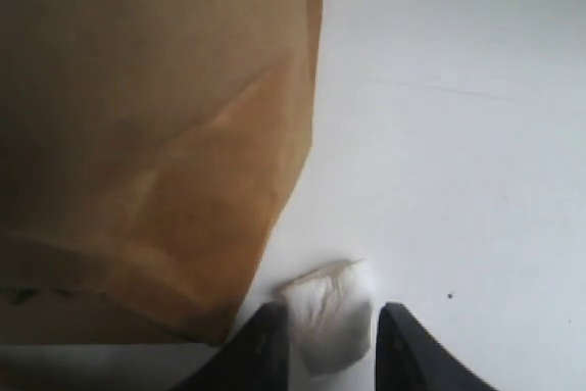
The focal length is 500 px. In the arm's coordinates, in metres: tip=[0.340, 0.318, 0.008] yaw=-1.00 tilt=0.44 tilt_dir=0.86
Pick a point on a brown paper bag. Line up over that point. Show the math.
Brown paper bag: pixel (143, 154)
Going straight down, the gripper lands at: (338, 352)
Error right in the picture ~ -0.023 m
Error up in the picture ~ 0.040 m
Picture right, in the arm's axes = (cos(yaw), sin(yaw)) = (cos(-1.00), sin(-1.00)) = (0.540, -0.841)
Picture up, in the arm's axes = (-sin(yaw), cos(yaw)) = (0.841, 0.540)
Move = error right * picture right + error up * picture up = -0.023 * (0.540, -0.841) + 0.040 * (0.841, 0.540) = (0.021, 0.041) m
Goal = tip + move = (0.340, 0.318) + (0.021, 0.041) = (0.361, 0.359) m
Length of the move = sqrt(0.021**2 + 0.041**2) = 0.046 m
Already lined up (within 0.02 m)? 0.046 >= 0.02, so no
